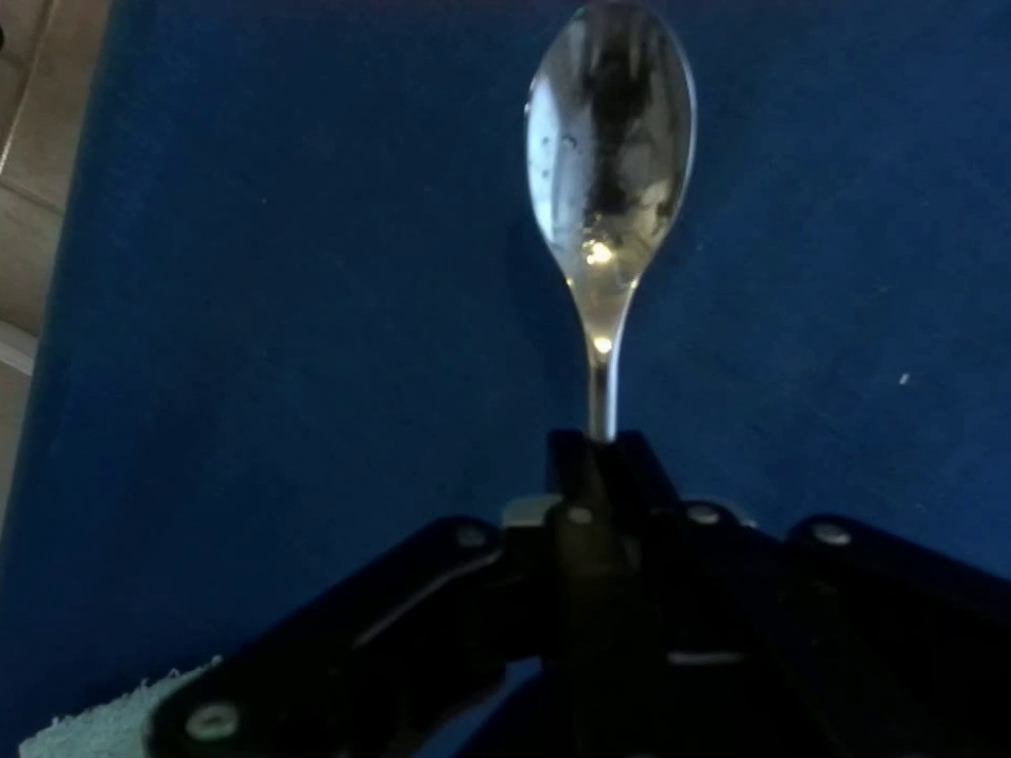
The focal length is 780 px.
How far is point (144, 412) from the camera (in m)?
0.211
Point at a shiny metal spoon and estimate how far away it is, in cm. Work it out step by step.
Location: (610, 139)
Opposite edges: (536, 220), (676, 220)
Size in the image = 676 - 536 = 140 px
Actual size: about 2.8 cm
Depth = focal length * actual size / size in the image = 780 * 2.8 / 140 = 15.6 cm
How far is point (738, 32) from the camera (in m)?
0.181
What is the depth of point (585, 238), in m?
0.160
